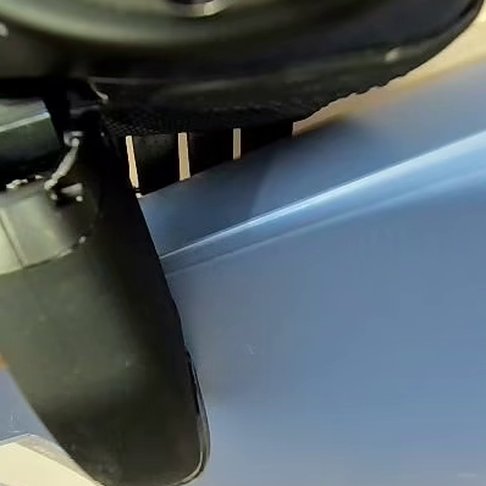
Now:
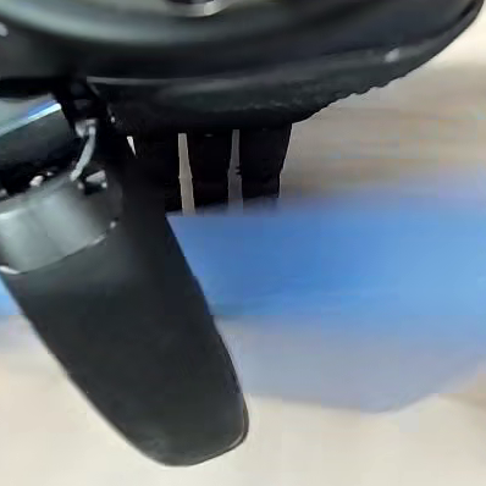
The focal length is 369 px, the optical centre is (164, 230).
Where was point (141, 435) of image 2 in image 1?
on the gripper
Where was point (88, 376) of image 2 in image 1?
on the gripper
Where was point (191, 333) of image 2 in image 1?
on the gripper
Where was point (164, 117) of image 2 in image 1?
on the gripper
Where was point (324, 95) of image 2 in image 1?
on the gripper
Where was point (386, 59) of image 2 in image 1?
on the gripper
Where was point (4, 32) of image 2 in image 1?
on the gripper
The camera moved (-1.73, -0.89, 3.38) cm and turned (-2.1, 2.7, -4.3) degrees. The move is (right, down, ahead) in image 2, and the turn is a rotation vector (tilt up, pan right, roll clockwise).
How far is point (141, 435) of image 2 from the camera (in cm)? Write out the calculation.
Match in image 1: it moves with the camera, so can't triangulate
Depth by eye ≈ 8.7 cm
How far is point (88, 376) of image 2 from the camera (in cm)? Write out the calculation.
Match in image 1: it moves with the camera, so can't triangulate
Depth by eye ≈ 7.2 cm
